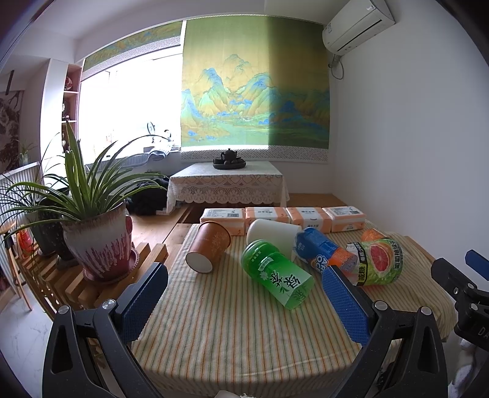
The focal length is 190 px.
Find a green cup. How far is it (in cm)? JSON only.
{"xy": [277, 274], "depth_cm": 25.8}
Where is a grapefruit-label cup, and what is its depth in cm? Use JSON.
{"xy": [378, 263], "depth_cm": 24.3}
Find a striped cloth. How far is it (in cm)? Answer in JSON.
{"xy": [232, 331], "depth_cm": 21.9}
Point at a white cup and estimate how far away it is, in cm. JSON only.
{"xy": [272, 233], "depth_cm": 35.7}
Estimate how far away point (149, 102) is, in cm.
215.6
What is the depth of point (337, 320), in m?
0.22
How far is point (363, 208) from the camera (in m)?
1.33
